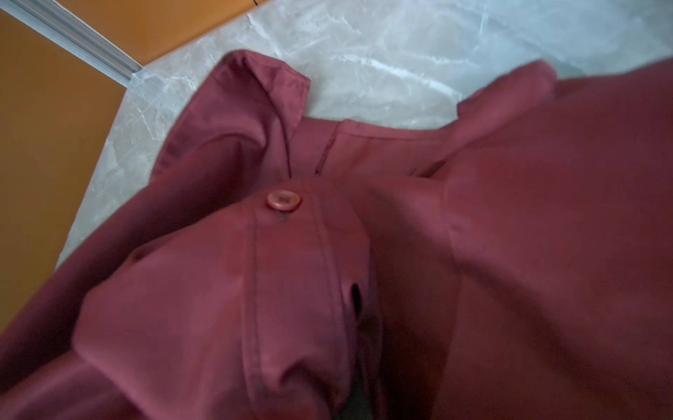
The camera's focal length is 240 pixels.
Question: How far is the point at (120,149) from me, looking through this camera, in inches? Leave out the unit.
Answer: 15.0

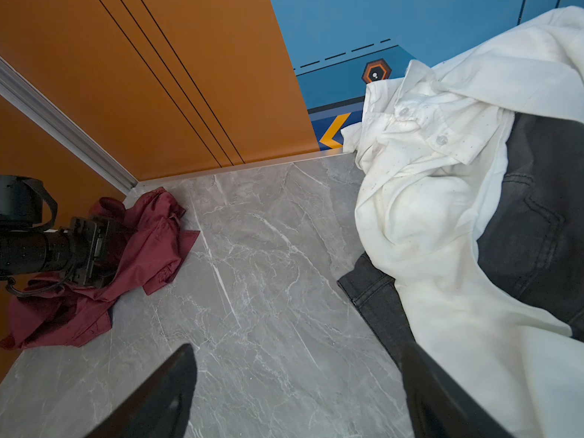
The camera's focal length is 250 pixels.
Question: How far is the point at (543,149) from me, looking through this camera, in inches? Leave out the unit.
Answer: 9.0

